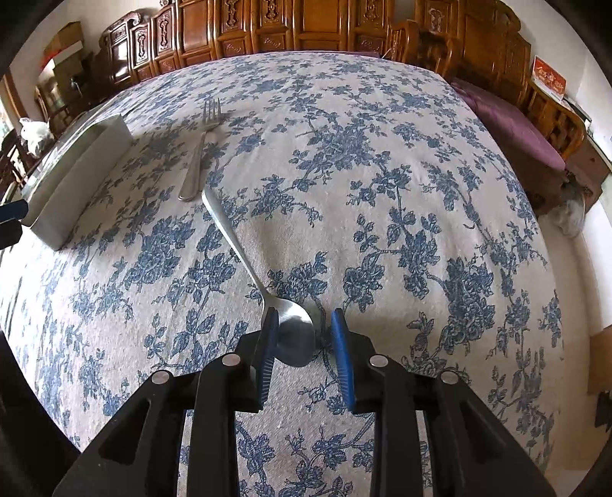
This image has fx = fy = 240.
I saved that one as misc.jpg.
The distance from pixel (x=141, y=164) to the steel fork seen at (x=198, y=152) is 8.4 centimeters.
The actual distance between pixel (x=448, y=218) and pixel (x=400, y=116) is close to 16.7 centimeters.
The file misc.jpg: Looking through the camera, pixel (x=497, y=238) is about 15.2 centimeters away.
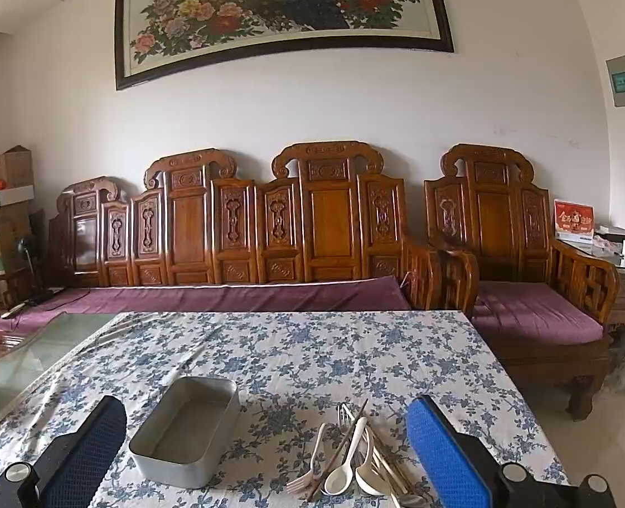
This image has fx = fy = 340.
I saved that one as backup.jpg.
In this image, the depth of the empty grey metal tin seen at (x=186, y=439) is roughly 46.0 centimeters.
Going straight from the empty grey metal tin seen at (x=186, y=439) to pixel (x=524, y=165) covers 178.9 centimeters.
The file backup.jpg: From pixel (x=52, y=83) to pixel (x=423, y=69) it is 223.8 centimeters.
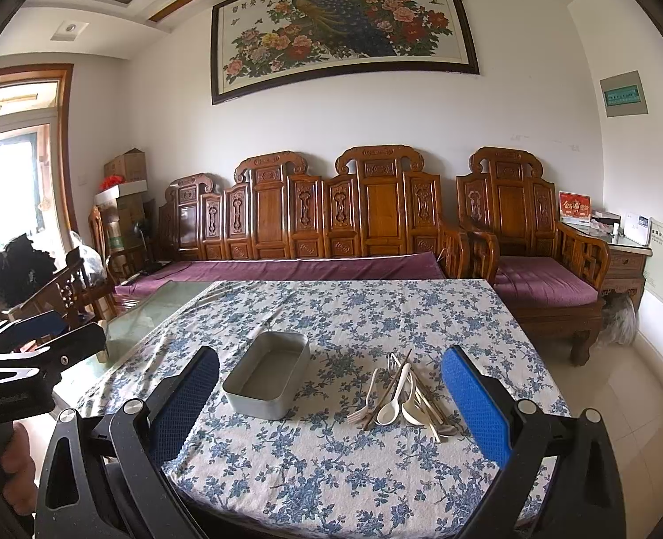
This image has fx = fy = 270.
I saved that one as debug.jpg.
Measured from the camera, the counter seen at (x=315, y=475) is 31.2 centimeters away.
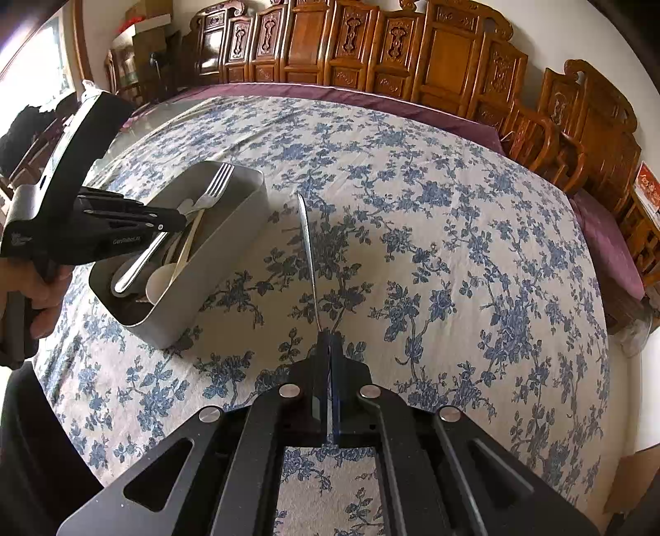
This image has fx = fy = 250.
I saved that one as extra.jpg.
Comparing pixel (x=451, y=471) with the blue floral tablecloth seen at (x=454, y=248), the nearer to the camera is pixel (x=451, y=471).
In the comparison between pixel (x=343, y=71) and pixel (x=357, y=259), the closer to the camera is pixel (x=357, y=259).
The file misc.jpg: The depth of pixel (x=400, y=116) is 24.0 centimeters.
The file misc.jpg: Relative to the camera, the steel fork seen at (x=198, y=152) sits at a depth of 21.3 centimeters.
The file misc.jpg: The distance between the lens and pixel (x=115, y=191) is 19.9 centimeters.
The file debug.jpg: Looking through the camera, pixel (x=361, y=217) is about 155.4 centimeters away.
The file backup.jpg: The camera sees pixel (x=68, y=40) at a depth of 152.1 centimeters.
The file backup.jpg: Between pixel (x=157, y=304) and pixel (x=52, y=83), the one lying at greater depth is pixel (x=52, y=83).
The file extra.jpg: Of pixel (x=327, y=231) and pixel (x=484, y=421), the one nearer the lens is pixel (x=484, y=421).
